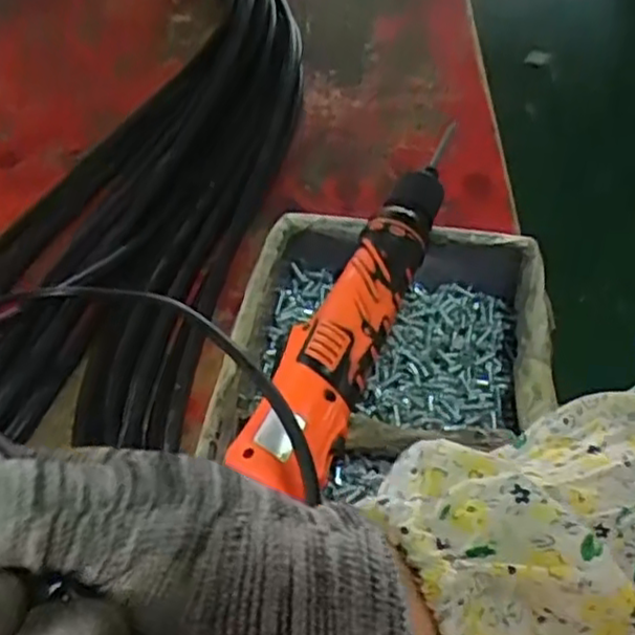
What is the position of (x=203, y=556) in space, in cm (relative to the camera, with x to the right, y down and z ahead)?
(-2.4, 5.1, 15.6)

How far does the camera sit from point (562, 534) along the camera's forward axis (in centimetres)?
19.4

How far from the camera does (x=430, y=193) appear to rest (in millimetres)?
457

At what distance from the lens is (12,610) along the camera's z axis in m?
0.150

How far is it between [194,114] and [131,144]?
0.079m

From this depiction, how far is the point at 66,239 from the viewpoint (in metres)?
0.506

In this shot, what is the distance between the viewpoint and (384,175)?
2.002 feet

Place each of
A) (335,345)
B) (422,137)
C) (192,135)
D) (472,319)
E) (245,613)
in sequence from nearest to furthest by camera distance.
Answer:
(245,613)
(335,345)
(472,319)
(192,135)
(422,137)

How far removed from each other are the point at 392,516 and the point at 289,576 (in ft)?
0.124

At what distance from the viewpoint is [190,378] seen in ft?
1.484

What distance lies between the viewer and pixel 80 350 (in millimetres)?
481

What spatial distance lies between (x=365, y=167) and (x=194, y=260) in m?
0.180

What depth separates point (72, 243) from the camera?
0.508 m

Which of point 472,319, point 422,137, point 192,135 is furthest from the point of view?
point 422,137

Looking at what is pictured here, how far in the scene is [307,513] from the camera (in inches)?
7.08

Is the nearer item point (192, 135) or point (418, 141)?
point (192, 135)

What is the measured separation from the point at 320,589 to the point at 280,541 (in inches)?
0.55

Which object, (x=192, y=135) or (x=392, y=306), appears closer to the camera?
(x=392, y=306)

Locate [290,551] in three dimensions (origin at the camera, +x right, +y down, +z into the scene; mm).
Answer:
(-6, 53, 166)

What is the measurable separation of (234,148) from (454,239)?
0.220 m

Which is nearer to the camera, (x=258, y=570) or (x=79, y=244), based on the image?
(x=258, y=570)

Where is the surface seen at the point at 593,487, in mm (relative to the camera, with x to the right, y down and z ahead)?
(86, 53, 229)

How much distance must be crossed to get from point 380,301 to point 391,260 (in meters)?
0.033
